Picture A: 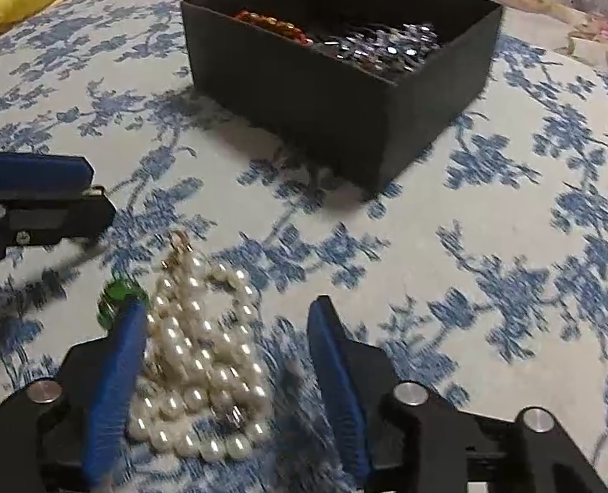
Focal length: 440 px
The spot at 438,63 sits 16.4 cm from the camera.
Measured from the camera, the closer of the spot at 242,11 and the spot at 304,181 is the spot at 304,181.
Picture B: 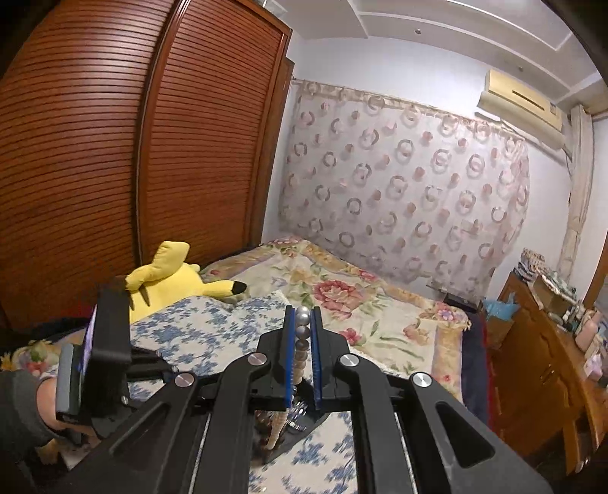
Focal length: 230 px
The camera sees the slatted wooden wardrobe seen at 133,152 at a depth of 63.4 cm.
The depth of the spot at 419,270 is 191.2 cm.
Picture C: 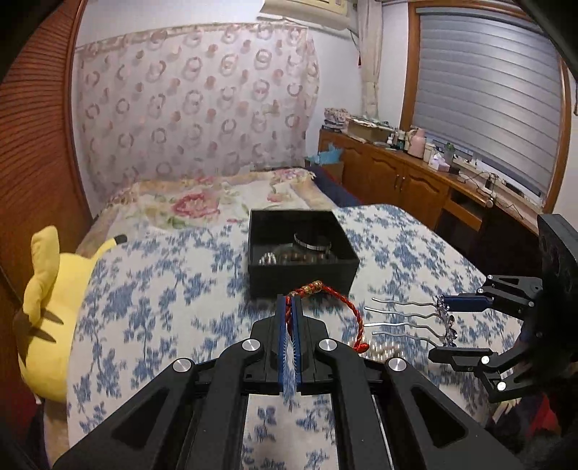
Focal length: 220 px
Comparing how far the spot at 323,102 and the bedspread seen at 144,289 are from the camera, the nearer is the bedspread seen at 144,289.
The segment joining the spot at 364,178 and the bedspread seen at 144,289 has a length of 182.1 cm.
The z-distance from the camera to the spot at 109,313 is 21.1 cm.
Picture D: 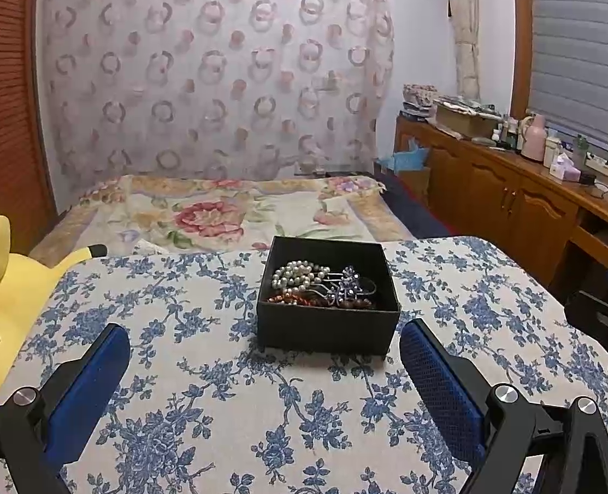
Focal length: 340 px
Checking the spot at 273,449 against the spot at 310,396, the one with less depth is the spot at 273,449.
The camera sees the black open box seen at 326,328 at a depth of 29.8 cm.
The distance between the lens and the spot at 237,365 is 29.3 cm.
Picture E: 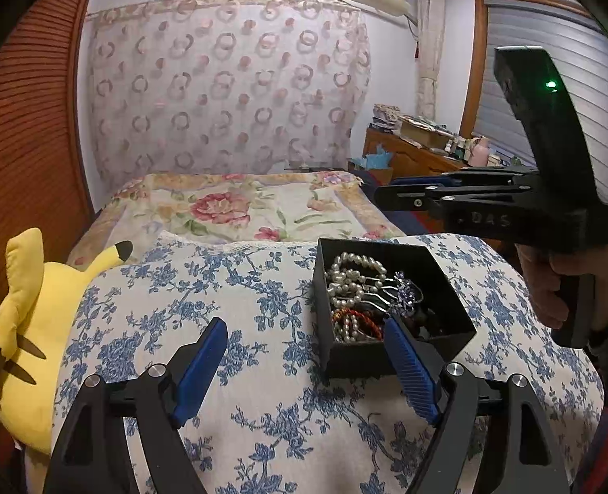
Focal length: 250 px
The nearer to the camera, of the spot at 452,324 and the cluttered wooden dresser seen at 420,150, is the spot at 452,324.
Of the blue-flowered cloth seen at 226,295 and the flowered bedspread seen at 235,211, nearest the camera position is the blue-flowered cloth.
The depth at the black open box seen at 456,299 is 19.6 cm.
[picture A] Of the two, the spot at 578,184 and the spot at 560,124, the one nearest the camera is the spot at 578,184.
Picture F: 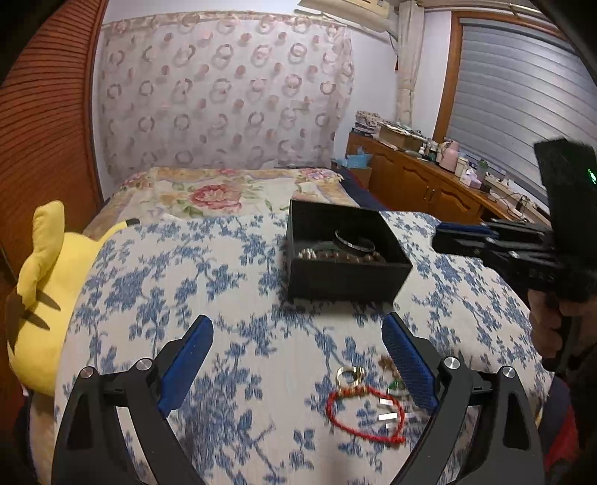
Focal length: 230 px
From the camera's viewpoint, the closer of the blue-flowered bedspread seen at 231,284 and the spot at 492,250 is the spot at 492,250.
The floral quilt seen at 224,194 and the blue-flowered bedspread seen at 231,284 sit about 91.9 cm from each other.
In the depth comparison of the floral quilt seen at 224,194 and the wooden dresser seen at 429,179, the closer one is the floral quilt.
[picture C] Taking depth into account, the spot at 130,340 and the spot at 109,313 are 6.1 cm apart.
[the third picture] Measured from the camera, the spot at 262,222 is 33.9 cm away.
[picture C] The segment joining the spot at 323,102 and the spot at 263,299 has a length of 235.9 cm.
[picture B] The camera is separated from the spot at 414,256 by 190.9 cm.
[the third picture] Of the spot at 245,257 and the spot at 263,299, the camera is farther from the spot at 245,257.
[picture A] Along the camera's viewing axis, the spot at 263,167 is 20.1 cm out.
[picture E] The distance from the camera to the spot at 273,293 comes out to 26.2 cm.
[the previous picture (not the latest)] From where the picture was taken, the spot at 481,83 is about 125.1 cm away.
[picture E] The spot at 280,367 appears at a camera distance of 19.1 cm.
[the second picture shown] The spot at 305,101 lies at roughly 190.9 cm from the camera.
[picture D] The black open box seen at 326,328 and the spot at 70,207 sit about 129.2 cm from each other.
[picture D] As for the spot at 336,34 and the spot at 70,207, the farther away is the spot at 336,34.
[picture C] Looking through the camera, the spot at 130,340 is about 19.1 cm away.
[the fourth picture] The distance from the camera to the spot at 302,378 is 28.7 cm.
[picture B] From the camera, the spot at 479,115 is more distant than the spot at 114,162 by 68.2 cm.
